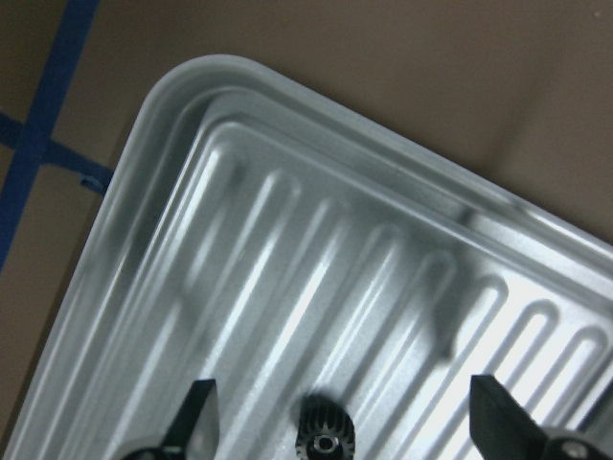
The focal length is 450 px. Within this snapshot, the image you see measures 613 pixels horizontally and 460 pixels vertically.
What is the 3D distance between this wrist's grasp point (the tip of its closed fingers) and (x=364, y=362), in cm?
1.3

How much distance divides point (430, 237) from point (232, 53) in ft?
0.30

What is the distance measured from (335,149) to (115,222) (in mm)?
80

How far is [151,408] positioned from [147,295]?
1.81 inches

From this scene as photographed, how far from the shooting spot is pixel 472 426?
0.15m

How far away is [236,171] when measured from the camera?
0.498ft

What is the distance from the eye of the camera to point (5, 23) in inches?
5.85

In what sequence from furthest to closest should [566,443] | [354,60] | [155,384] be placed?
[155,384], [354,60], [566,443]

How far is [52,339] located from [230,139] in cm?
10.2

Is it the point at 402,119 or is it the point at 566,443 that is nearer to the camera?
the point at 566,443

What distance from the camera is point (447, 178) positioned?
5.81 inches

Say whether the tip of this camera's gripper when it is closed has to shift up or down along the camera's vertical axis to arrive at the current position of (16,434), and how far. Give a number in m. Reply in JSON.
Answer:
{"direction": "down", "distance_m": 0.024}

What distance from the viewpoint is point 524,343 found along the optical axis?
6.22 inches

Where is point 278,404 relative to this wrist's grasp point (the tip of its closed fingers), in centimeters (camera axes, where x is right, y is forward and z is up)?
(-2.3, 0.9, -0.9)

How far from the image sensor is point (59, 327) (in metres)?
0.17

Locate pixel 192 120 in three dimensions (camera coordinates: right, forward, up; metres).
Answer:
(-0.039, 0.148, 0.036)

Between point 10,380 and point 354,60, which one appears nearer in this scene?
point 354,60

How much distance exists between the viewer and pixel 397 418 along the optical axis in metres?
0.17

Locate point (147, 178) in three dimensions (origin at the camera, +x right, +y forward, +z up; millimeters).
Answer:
(-54, 151, 17)

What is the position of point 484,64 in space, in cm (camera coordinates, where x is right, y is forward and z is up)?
(5.6, 14.2, 5.3)

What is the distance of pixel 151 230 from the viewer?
158mm

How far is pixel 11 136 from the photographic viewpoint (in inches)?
6.14

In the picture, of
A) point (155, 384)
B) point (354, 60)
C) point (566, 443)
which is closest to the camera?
point (566, 443)

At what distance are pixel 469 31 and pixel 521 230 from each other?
0.07m

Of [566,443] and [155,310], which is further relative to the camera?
[155,310]

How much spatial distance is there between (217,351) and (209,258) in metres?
0.04

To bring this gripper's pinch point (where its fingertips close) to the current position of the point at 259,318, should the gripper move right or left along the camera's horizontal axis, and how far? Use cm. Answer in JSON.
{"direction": "left", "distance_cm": 3.0}
